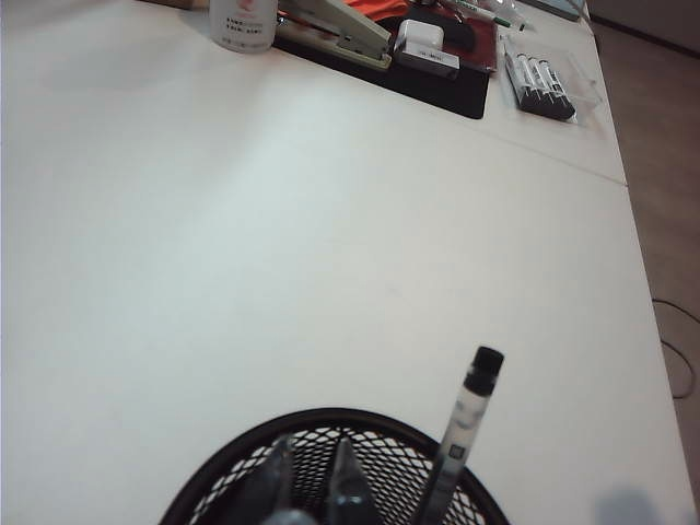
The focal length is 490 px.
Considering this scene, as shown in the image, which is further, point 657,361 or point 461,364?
point 657,361

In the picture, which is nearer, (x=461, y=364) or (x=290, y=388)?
(x=290, y=388)

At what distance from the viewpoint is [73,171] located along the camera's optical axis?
321mm

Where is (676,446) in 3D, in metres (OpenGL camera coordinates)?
(0.180, -0.104, -0.283)

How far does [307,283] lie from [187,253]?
0.241 ft

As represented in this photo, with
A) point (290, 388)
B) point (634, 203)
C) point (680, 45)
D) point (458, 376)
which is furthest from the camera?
point (680, 45)

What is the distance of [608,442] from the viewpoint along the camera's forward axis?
274mm

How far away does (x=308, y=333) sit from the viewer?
0.276m

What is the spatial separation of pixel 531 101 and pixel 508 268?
0.971 ft

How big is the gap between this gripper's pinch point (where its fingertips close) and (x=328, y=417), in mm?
42

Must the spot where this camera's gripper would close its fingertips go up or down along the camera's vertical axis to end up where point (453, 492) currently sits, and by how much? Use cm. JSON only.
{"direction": "down", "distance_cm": 1.9}

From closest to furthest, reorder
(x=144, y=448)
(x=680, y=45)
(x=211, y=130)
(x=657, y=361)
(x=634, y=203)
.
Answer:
1. (x=144, y=448)
2. (x=657, y=361)
3. (x=211, y=130)
4. (x=634, y=203)
5. (x=680, y=45)

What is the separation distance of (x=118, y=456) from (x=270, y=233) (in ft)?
0.525

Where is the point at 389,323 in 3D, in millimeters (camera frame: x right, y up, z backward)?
(18, -35, -296)

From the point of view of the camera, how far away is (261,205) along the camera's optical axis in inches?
13.53

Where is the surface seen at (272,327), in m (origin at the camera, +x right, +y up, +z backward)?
(-0.048, -0.035, -0.273)

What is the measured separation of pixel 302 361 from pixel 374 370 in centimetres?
3.9

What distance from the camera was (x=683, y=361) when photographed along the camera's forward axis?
1.514 meters

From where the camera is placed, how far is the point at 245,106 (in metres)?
0.430

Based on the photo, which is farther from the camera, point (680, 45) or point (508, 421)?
point (680, 45)

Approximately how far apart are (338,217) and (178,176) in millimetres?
113

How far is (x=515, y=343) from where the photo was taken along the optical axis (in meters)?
0.309

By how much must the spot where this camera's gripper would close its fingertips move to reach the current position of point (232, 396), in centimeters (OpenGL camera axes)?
(-5.2, -2.6, -14.3)

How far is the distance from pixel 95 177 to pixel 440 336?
0.241m

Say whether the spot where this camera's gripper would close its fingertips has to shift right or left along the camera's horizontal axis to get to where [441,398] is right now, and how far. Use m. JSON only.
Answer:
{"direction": "right", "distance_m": 0.053}

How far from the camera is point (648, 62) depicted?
12.459 feet

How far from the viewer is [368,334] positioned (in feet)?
0.936
